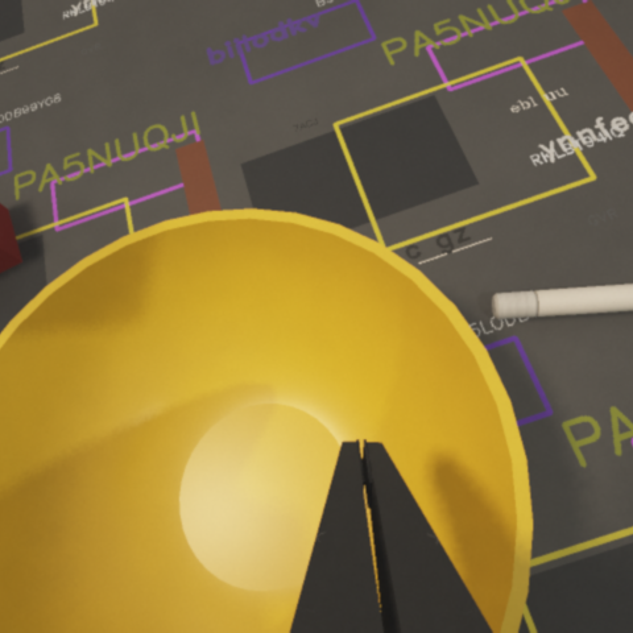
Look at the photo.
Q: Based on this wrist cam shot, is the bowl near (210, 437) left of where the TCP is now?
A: Yes.
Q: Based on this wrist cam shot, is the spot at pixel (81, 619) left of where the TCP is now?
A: Yes.
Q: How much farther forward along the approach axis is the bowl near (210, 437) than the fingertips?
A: 58 mm.
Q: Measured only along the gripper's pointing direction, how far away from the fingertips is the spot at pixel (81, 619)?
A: 15 mm more.
